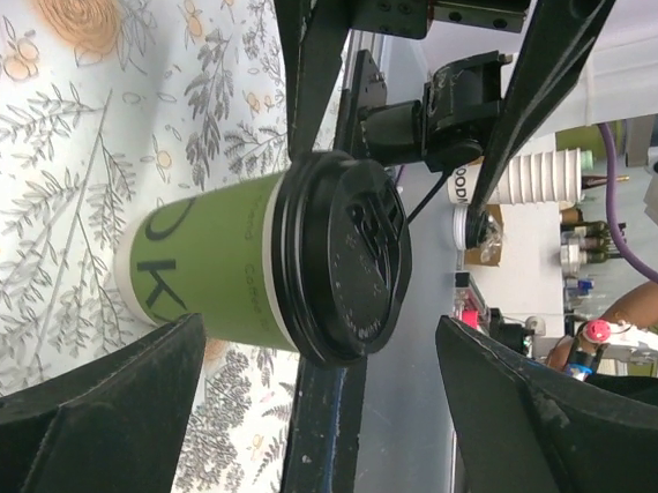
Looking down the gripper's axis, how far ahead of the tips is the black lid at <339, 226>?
3.4 centimeters
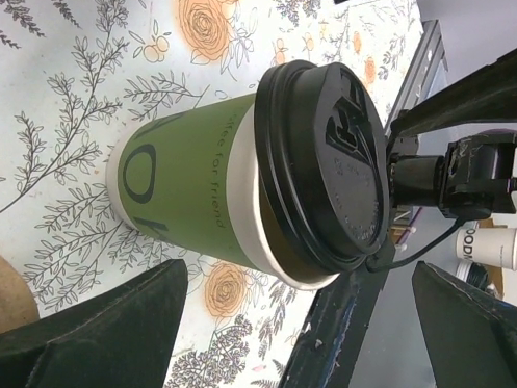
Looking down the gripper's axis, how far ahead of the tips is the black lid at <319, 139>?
2.5 centimeters
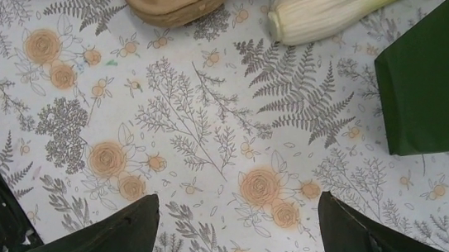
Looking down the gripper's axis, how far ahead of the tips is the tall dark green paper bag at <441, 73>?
13.5 centimeters
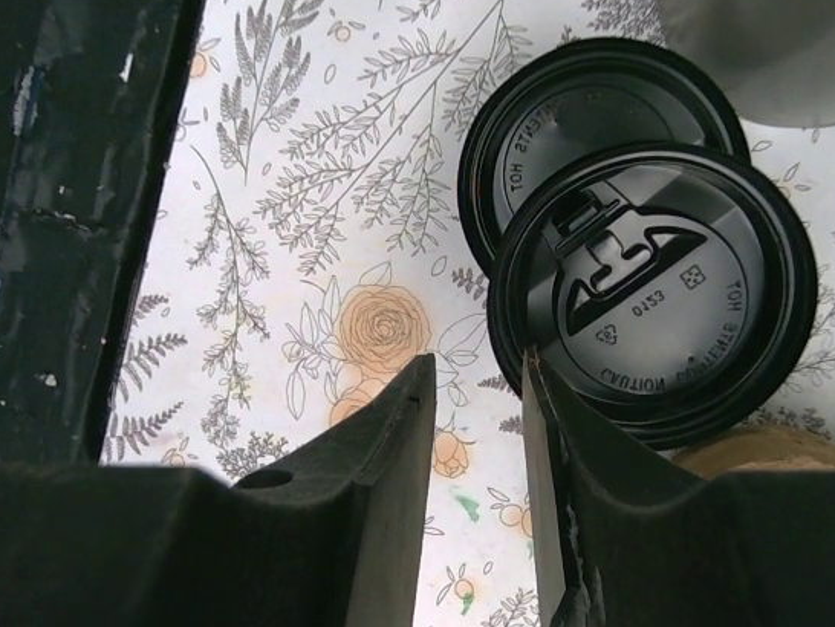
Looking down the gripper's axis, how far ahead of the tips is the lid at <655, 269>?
3.6 centimeters
